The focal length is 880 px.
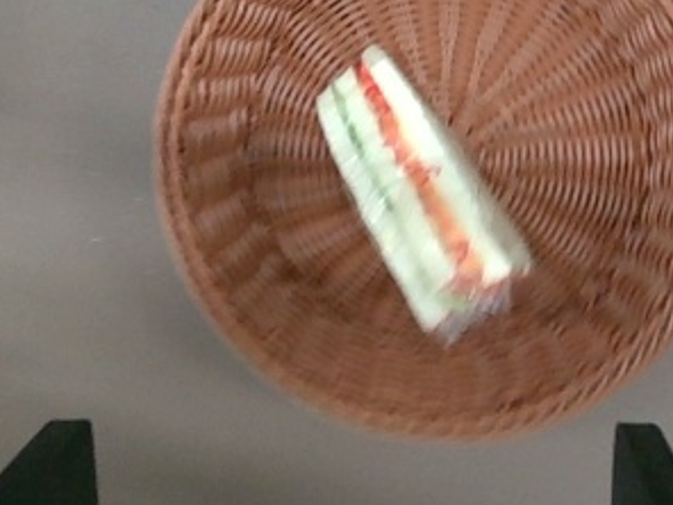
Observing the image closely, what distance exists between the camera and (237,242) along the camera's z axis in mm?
493

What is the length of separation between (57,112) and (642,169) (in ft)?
1.081

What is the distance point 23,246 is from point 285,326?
16.8 cm

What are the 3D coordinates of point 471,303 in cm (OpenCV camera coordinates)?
(5.8, 2.1, 37.9)

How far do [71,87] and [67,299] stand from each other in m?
0.126

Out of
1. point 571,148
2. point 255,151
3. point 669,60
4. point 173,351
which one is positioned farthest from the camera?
point 173,351

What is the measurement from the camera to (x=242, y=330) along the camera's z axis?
0.478 metres

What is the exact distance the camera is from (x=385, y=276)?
49.9 centimetres

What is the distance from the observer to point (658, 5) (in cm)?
40.3

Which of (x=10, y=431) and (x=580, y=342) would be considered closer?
(x=580, y=342)

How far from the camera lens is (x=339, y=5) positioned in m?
0.462

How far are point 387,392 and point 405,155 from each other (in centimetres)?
14.3

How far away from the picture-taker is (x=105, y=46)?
0.500m

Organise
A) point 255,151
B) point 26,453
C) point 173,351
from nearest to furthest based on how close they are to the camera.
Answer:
1. point 26,453
2. point 255,151
3. point 173,351

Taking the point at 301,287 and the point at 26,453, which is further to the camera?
the point at 301,287

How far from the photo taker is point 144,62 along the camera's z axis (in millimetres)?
499

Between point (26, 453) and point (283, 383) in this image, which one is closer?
point (26, 453)

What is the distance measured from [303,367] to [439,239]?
0.435 ft

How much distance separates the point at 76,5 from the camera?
49.6cm

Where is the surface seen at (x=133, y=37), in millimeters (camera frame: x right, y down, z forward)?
(-113, -121, 496)

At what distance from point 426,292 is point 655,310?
13.4 cm

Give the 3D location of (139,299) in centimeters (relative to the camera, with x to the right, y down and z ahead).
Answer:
(-11.4, 2.6, 53.9)

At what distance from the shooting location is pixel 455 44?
454mm
